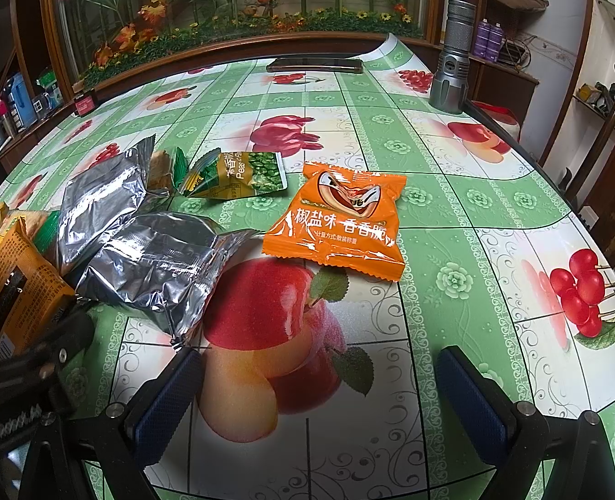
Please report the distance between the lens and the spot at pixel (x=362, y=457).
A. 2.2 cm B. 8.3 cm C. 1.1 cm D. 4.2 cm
B

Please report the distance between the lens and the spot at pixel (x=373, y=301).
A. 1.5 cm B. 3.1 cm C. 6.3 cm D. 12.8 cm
D

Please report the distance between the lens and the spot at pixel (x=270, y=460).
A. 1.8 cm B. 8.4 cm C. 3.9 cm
B

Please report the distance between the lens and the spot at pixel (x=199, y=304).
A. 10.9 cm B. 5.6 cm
A

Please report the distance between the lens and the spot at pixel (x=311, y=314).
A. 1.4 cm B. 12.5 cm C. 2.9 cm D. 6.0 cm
B

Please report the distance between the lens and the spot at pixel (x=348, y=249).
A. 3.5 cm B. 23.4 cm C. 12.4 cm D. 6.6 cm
C

